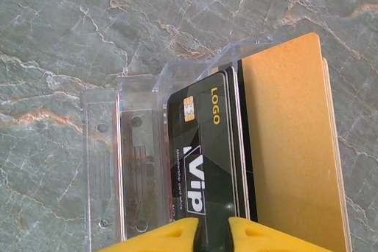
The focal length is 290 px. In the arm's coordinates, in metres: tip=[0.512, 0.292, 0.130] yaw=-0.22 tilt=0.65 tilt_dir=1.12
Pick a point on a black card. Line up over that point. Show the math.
Black card: pixel (204, 161)
Going straight down, the gripper lands at: (208, 223)
Error right in the picture ≈ 0.000 m
Error up in the picture ≈ 0.023 m
Picture right, in the arm's axes = (cos(yaw), sin(yaw)) = (cos(-0.22), sin(-0.22)) = (0.976, -0.218)
Picture up, in the arm's axes = (-sin(yaw), cos(yaw)) = (0.218, 0.976)
Move = error right × picture right + error up × picture up = 0.000 × (0.976, -0.218) + 0.023 × (0.218, 0.976) = (0.005, 0.022) m
New position = tip + move = (0.512, 0.292) + (0.005, 0.022) = (0.517, 0.314) m
Length of the move = √(0.005² + 0.022²) = 0.023 m
Lined up before the move (within 0.02 m)? 0.023 ≥ 0.02, so no
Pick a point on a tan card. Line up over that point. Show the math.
Tan card: pixel (288, 147)
Going straight down, the gripper lands at: (208, 223)
Error right in the picture ≈ 0.024 m
Error up in the picture ≈ 0.027 m
Picture right, in the arm's axes = (cos(yaw), sin(yaw)) = (cos(-0.22), sin(-0.22)) = (0.976, -0.218)
Picture up, in the arm's axes = (-sin(yaw), cos(yaw)) = (0.218, 0.976)
Move = error right × picture right + error up × picture up = 0.024 × (0.976, -0.218) + 0.027 × (0.218, 0.976) = (0.029, 0.021) m
New position = tip + move = (0.512, 0.292) + (0.029, 0.021) = (0.541, 0.313) m
Length of the move = √(0.029² + 0.021²) = 0.036 m
Lined up before the move (within 0.02 m)? 0.036 ≥ 0.02, so no
